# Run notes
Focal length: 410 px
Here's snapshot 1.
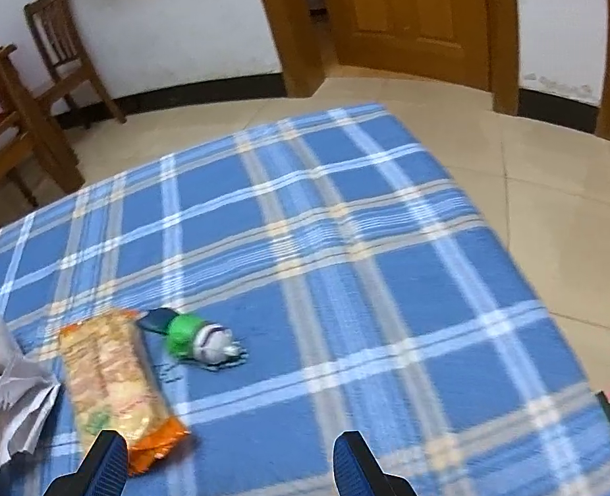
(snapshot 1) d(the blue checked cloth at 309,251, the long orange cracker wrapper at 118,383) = 120 millimetres
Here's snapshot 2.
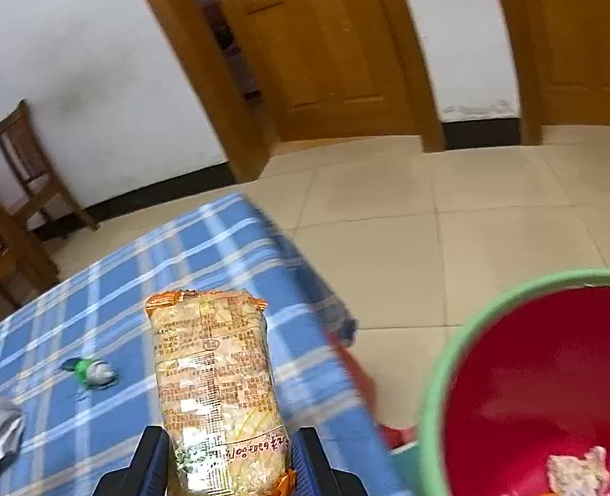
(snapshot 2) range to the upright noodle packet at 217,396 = 116 millimetres
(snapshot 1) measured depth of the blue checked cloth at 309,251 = 223 millimetres
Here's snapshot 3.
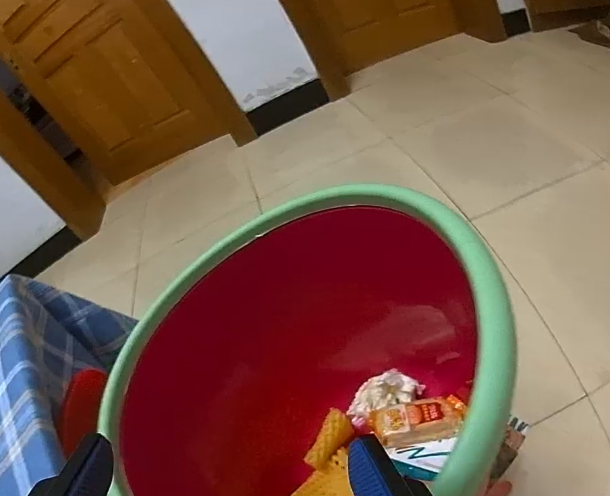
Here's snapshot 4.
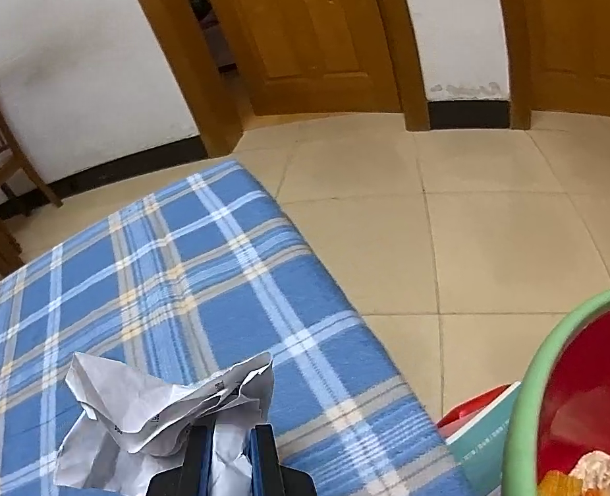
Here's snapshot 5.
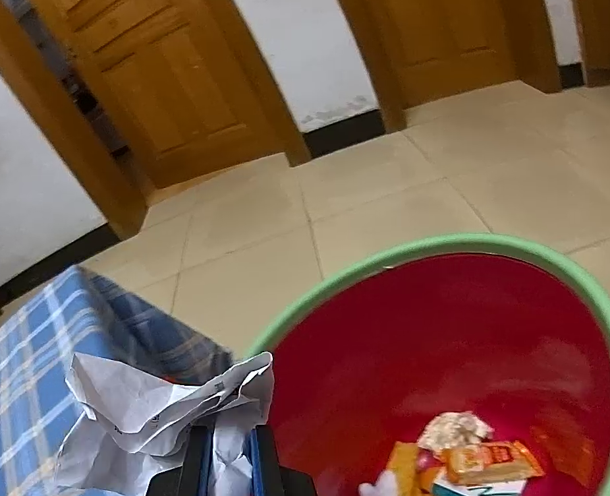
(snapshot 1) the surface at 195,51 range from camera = 1720 millimetres
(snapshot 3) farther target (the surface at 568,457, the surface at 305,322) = The surface at 568,457
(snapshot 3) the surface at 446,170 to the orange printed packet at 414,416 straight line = 903 millimetres
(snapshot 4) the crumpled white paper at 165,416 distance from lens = 108 millimetres
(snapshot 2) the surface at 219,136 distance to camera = 1818 millimetres
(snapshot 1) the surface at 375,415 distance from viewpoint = 150 millimetres
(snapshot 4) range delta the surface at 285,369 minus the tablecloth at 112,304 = -71 millimetres
